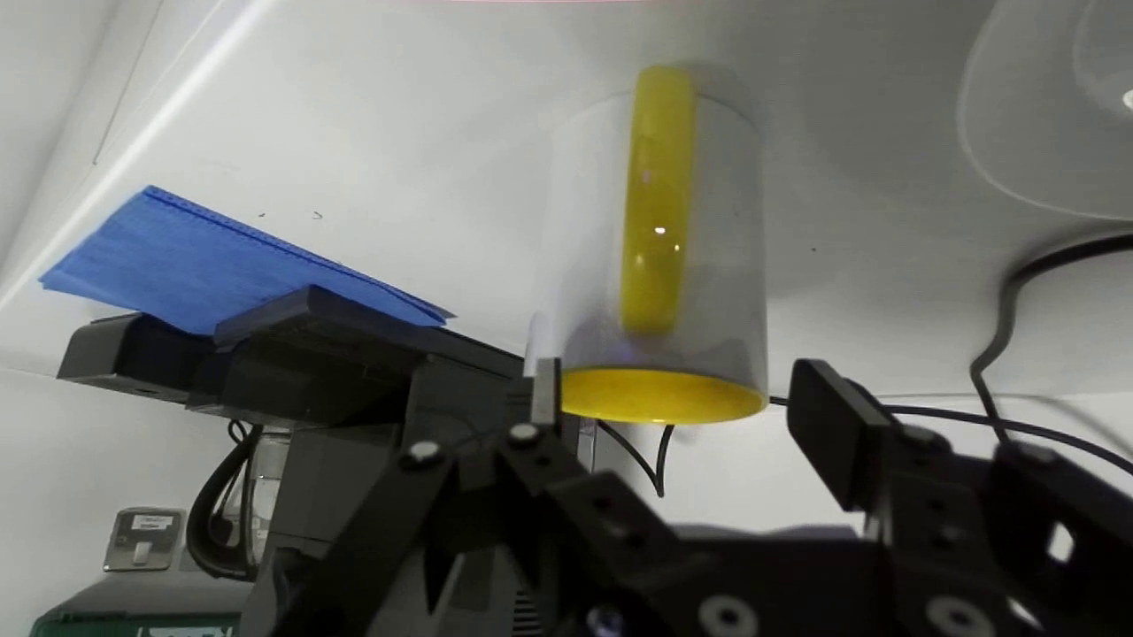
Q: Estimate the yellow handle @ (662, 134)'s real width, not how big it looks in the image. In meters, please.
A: roughly 0.016 m
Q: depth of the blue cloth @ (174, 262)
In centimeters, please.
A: Close to 37.6 cm.
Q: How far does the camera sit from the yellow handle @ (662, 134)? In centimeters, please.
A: I'd estimate 15.6 cm.
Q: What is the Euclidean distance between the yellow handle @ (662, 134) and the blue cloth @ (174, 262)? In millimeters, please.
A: Looks like 344 mm.
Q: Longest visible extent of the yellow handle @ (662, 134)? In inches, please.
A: About 2.9 in.
